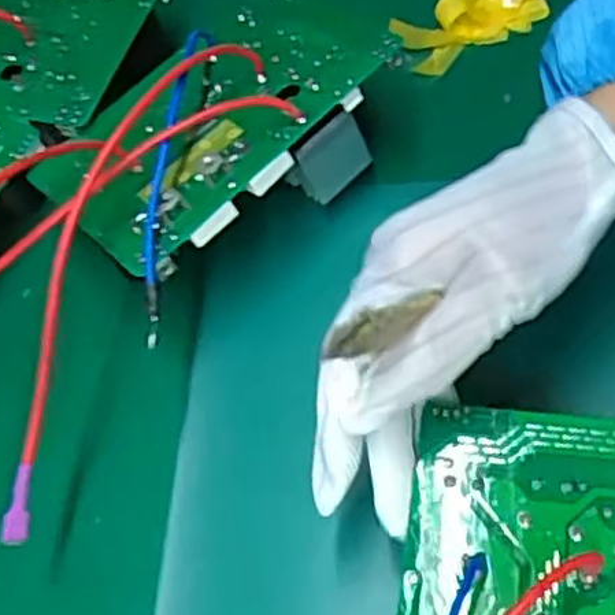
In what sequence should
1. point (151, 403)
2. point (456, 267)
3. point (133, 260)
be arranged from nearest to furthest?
point (456, 267), point (133, 260), point (151, 403)

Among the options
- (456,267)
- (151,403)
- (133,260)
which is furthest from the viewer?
(151,403)

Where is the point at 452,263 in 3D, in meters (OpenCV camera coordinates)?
(0.049, -0.015, 0.283)

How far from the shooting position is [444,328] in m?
0.280

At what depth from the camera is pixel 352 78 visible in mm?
376

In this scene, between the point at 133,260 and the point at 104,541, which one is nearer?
the point at 133,260

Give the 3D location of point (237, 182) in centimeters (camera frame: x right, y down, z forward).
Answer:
(-2.9, -5.3, 36.5)

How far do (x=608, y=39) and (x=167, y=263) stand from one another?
205 mm

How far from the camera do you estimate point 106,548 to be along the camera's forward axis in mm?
416

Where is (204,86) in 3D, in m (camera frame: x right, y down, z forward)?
(-0.049, -0.106, 0.407)

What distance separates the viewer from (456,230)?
28.0 centimetres

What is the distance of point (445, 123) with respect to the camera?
0.453 meters

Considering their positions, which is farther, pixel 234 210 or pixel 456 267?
pixel 234 210

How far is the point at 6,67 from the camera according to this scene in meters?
0.444

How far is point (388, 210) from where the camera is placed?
1.421 ft

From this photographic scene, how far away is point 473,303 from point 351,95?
0.141 m

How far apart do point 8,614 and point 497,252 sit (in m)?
0.273

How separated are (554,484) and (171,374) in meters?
0.187

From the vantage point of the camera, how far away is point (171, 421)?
0.414 m

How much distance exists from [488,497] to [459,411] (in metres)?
0.032

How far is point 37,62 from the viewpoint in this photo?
44.4 centimetres

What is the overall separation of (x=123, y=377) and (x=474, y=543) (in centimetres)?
19.0
